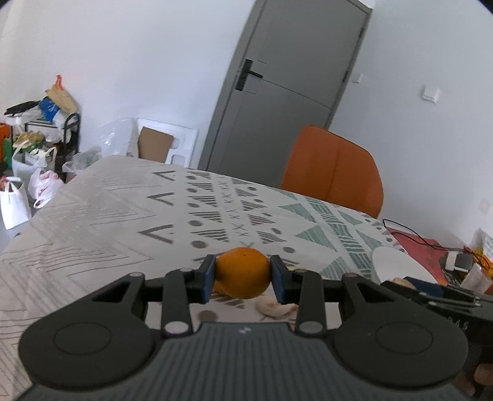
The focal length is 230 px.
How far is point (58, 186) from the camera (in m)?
1.007
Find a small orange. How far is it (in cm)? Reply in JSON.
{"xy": [242, 269], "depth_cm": 12.6}
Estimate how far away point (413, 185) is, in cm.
91.6
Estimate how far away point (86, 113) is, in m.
1.310
